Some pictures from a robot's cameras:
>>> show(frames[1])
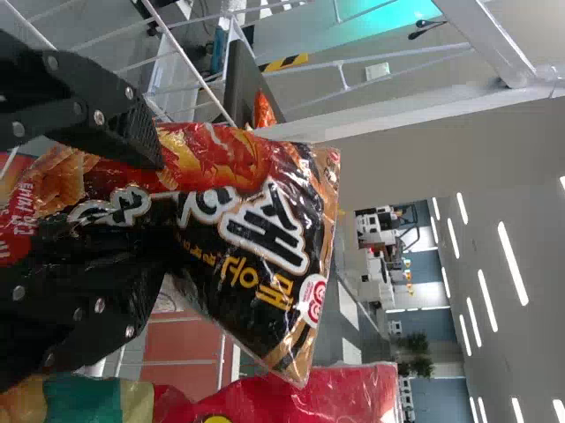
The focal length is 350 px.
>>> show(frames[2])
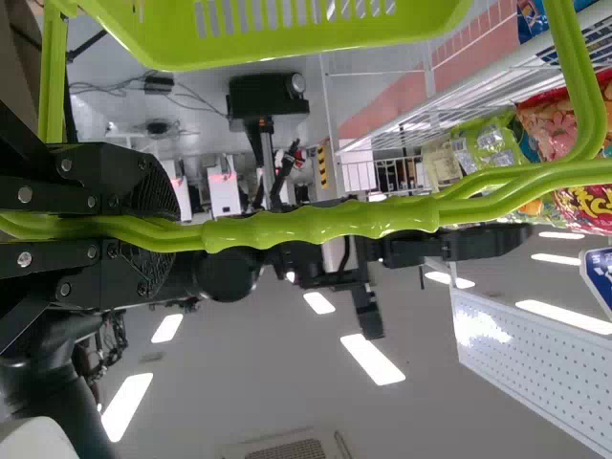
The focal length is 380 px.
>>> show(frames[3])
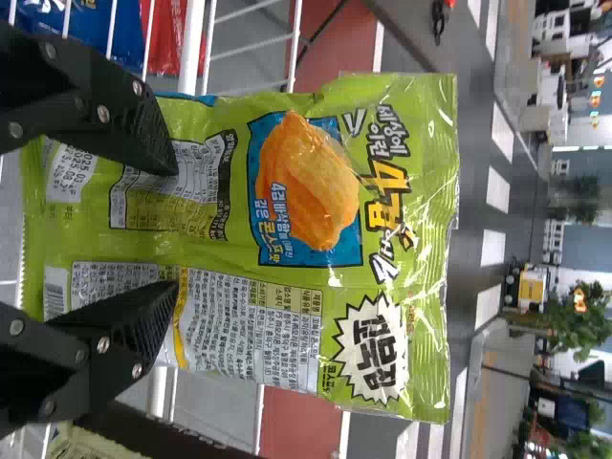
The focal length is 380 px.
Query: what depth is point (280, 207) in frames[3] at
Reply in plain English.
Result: The camera sees point (280, 207) in frames[3] at a depth of 16.3 cm.
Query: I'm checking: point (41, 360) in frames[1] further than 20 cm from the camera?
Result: No.
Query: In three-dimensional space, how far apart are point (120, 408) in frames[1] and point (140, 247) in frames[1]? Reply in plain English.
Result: Straight-line distance, point (120, 408) in frames[1] to point (140, 247) in frames[1]: 6.9 cm.
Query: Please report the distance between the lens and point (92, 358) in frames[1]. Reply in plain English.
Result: Along the camera's viewing axis, point (92, 358) in frames[1] is 12.0 cm out.
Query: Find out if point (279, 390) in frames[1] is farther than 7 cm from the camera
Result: Yes.
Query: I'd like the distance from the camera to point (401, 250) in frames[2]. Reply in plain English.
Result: Measured from the camera, point (401, 250) in frames[2] is 40.3 cm away.
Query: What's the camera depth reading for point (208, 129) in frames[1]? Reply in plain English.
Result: Point (208, 129) in frames[1] is at a depth of 16.7 cm.
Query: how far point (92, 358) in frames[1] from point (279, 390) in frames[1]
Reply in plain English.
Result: The estimated distance from point (279, 390) in frames[1] to point (92, 358) in frames[1] is 8.5 cm.
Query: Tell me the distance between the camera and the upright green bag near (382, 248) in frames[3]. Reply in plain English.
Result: The camera sees the upright green bag near (382, 248) in frames[3] at a depth of 17.1 cm.
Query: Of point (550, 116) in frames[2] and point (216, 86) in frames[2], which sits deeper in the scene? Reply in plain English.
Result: Of point (550, 116) in frames[2] and point (216, 86) in frames[2], the one sitting further away is point (216, 86) in frames[2].
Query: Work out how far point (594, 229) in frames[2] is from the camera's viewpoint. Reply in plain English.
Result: The photo places point (594, 229) in frames[2] at a depth of 49.2 cm.
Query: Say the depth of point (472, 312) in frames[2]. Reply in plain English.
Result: The range from the camera to point (472, 312) in frames[2] is 79.6 cm.
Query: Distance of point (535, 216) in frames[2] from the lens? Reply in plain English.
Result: Measured from the camera, point (535, 216) in frames[2] is 60.1 cm away.
